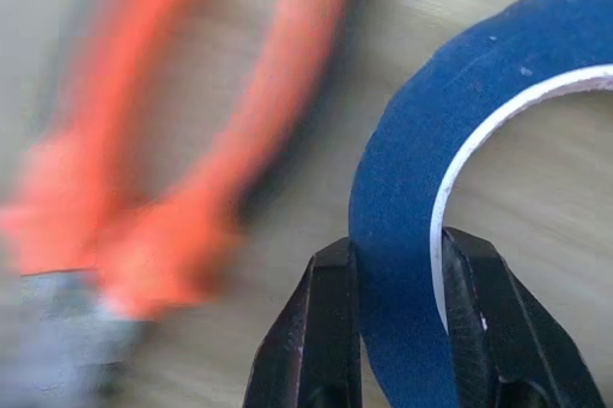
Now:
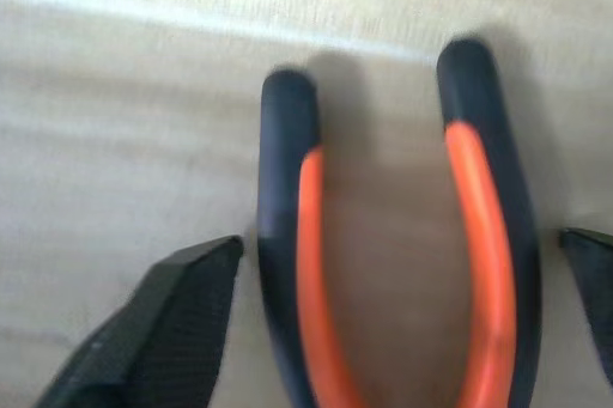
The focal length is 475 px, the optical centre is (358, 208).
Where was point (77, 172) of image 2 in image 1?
out of view
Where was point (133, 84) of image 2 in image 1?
out of view
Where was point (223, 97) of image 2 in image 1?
out of view
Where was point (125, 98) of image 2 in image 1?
out of view
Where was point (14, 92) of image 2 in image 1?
out of view
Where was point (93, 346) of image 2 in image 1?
on the gripper
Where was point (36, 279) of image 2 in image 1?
out of view
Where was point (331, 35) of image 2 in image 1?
out of view
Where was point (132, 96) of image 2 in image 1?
out of view
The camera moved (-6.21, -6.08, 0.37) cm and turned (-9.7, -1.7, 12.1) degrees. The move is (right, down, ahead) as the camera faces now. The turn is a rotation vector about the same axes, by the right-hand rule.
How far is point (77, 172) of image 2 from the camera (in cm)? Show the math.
Same point in image 1: out of view, so can't triangulate
Estimated depth ≈ 11.1 cm
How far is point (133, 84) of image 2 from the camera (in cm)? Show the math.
Same point in image 1: out of view, so can't triangulate
Estimated depth ≈ 11.2 cm
